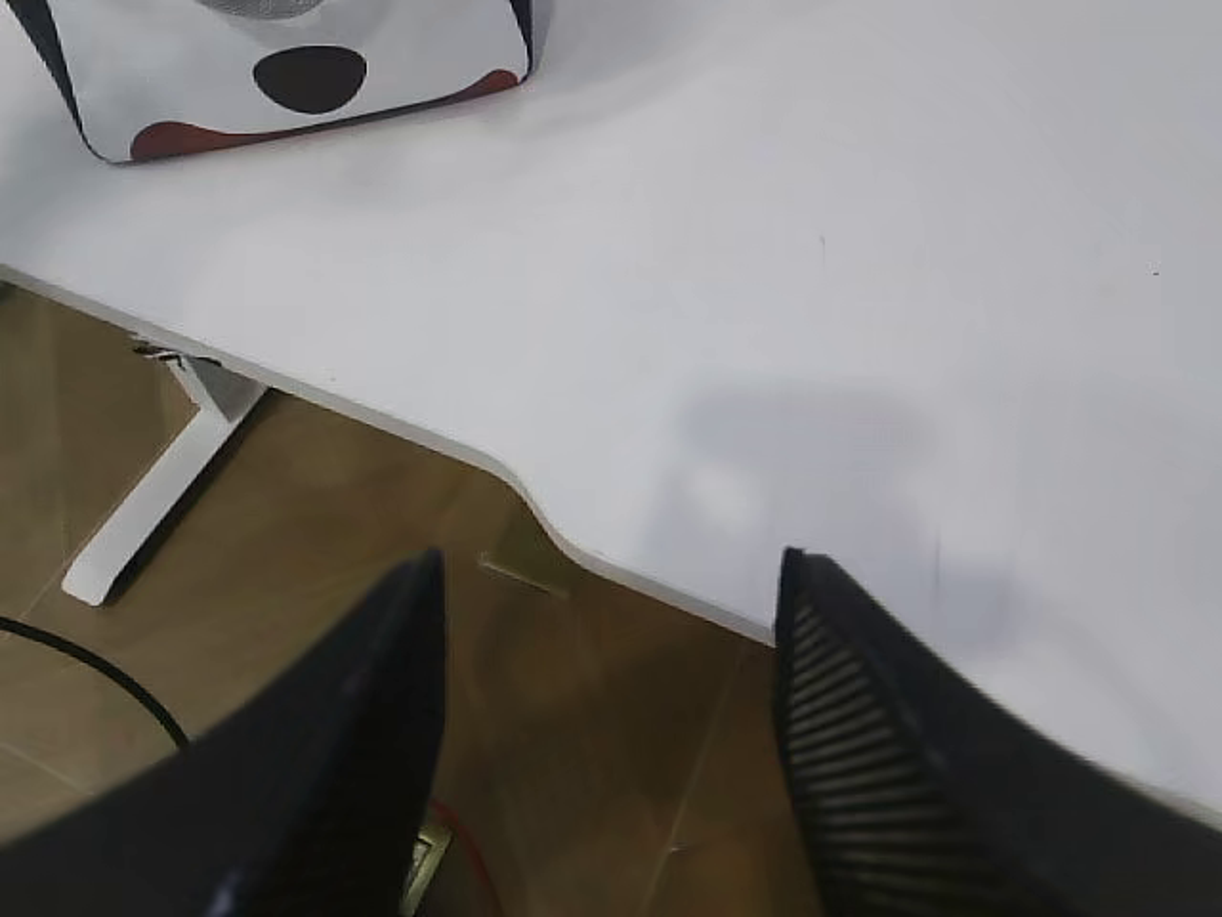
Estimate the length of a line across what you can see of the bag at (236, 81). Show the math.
Real span ~ 23.0 cm
Edge pixels: (56, 81), (520, 81)
Span in the image = 520 - 56 = 464 px
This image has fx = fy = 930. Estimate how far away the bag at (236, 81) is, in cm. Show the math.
Depth = focal length * real span / span in the image = 930 * 23.0 / 464 = 46.1 cm
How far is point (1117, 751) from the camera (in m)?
0.329
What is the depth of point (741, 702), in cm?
113.2
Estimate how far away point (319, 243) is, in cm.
46.2
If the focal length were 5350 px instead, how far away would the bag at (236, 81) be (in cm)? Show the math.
Depth = focal length * real span / span in the image = 5350 * 23.0 / 464 = 265.2 cm
